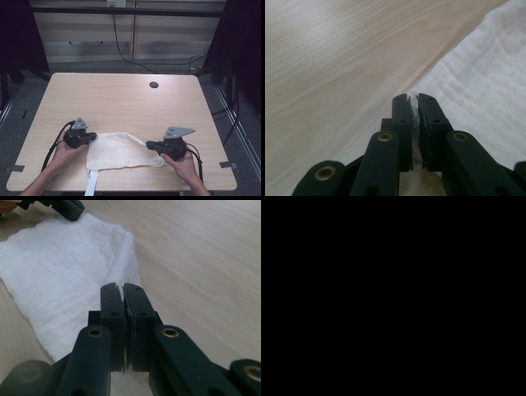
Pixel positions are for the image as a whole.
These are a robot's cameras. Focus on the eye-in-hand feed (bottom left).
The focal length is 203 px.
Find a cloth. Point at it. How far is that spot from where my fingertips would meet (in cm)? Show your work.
Where the fingertips would meet: at (118, 299), depth ≈ 11.2 cm
Cloth: at (59, 269), depth ≈ 23.5 cm
Ahead = object depth - fingertip depth = 23.5 - 11.2 = 12.3 cm
Right of the fingertips ≈ -5.9 cm
Down from the fingertips ≈ -2.7 cm
Distance = sqrt(ahead^2 + right^2 + down^2) = sqrt(12.3^2 + (-5.9)^2 + (-2.7)^2) = 13.9 cm
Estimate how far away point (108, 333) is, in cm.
6.9
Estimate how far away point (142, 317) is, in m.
0.07
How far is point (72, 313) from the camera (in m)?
0.20
